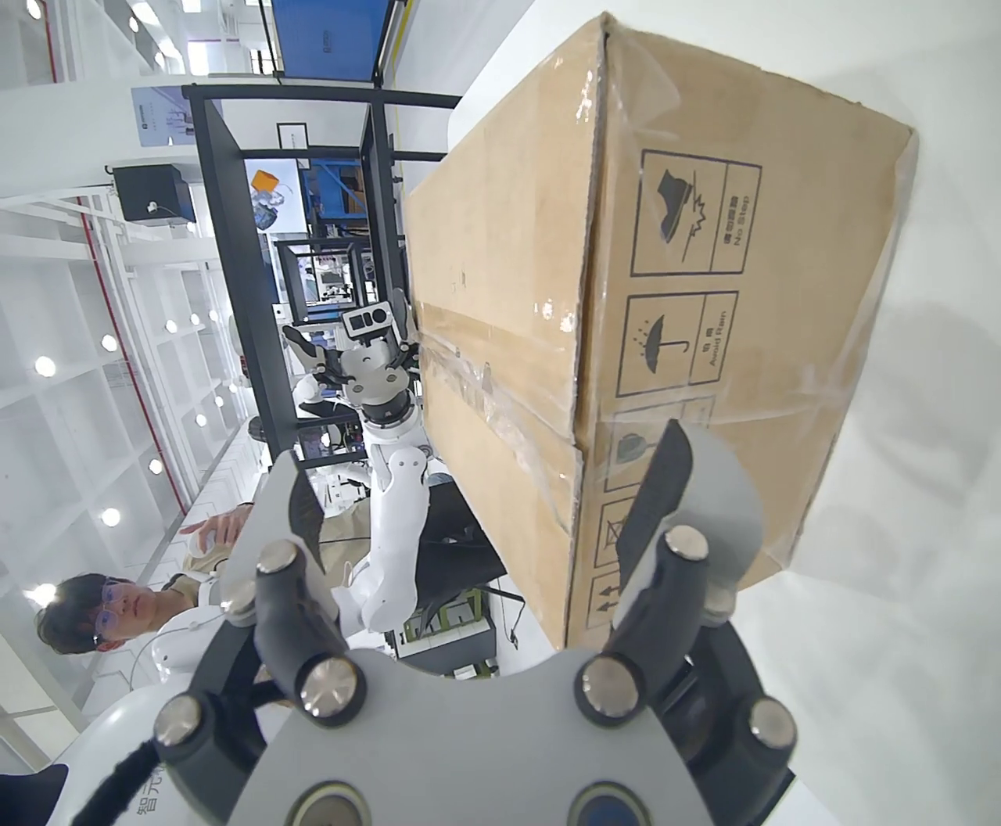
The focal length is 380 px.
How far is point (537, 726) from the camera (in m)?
0.05
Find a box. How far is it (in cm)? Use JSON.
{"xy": [686, 248], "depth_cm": 11.6}
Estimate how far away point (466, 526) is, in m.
1.08
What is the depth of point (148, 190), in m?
2.64
